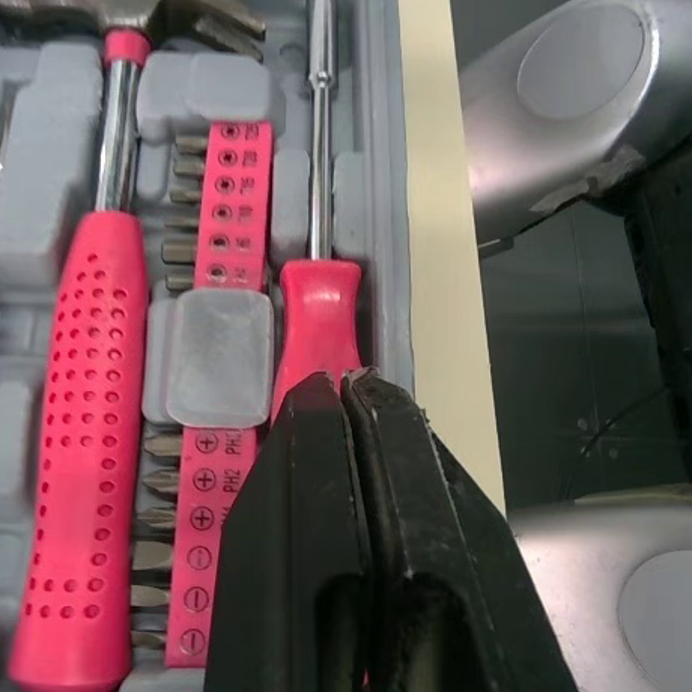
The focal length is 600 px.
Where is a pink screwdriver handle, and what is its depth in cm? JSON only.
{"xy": [72, 616], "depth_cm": 10.5}
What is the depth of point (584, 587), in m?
0.242
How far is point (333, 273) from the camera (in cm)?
12.6
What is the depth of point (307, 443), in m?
0.070
